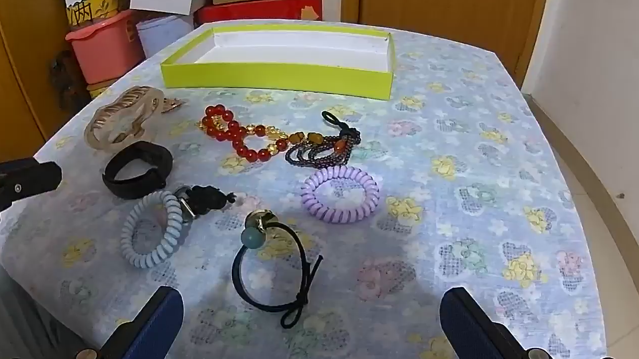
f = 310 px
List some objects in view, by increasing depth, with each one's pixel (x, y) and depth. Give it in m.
- black cord bracelet: [292, 311], 0.160 m
- light blue coil hair tie: [171, 203], 0.188 m
- purple coil hair tie: [309, 201], 0.206 m
- beige hair claw clip: [117, 124], 0.228 m
- black wristband: [158, 156], 0.232 m
- black beaded bracelet: [315, 151], 0.246 m
- red bead bracelet: [219, 122], 0.266 m
- pink plastic bin: [107, 49], 0.723 m

